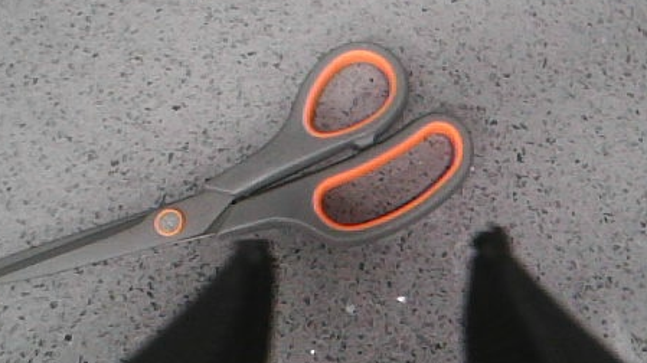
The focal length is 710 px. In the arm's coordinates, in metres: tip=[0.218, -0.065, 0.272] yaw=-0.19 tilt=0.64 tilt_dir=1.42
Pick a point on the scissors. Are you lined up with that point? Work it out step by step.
Scissors: pixel (275, 187)
Going straight down, the gripper lands at: (369, 297)
Gap right in the image ≈ -0.037 m
Gap up in the image ≈ 0.040 m
Image right, in the arm's axes = (cos(yaw), sin(yaw)) = (cos(-0.19), sin(-0.19)) = (0.982, -0.189)
Image up, in the arm's axes = (-sin(yaw), cos(yaw)) = (0.189, 0.982)
Move = gap right × image right + gap up × image up = -0.037 × (0.982, -0.189) + 0.040 × (0.189, 0.982) = (-0.029, 0.046) m
New position = tip + move = (0.218, -0.065) + (-0.029, 0.046) = (0.189, -0.019) m
Distance to move = √((-0.029)² + 0.046²) = 0.054 m
Lined up (within 0.02 m)? 0.054 ≥ 0.02, so no
